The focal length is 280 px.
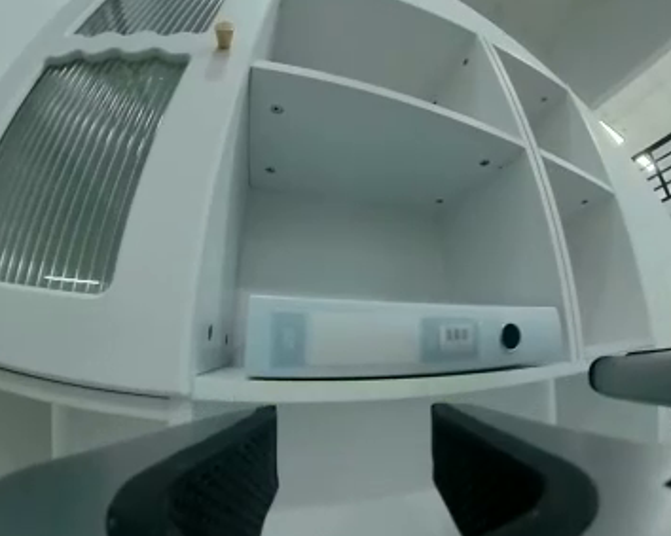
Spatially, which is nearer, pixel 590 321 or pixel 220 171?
pixel 220 171

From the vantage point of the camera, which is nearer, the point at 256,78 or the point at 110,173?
the point at 110,173

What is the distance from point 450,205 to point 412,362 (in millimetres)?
410

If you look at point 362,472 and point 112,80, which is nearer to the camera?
point 112,80

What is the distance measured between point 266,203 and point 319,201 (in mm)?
96

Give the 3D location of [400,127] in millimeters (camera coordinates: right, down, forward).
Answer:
(85, -186, 348)

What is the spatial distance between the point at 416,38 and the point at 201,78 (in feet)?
1.595

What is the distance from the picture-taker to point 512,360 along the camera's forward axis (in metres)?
0.243

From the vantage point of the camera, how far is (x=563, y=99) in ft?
1.742

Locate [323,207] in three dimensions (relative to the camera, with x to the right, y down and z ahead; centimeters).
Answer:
(-2.3, -11.1, 51.6)

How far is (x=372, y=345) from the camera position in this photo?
211 mm

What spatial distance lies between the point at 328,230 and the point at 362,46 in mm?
406

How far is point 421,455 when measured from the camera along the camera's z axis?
1.426 feet

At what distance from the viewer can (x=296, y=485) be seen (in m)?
0.376

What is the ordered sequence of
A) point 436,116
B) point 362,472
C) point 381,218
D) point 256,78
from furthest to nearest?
point 381,218 > point 362,472 > point 436,116 > point 256,78

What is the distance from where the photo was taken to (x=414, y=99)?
1.033 ft

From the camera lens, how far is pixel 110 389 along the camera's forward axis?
0.503ft

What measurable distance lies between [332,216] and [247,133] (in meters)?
0.218

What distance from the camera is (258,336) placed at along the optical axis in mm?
194

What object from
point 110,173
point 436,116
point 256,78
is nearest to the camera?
point 110,173

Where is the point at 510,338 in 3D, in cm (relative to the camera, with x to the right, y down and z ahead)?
(16.7, 6.8, 24.3)

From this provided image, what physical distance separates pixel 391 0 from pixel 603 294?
715mm

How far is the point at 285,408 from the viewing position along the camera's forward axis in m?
0.407
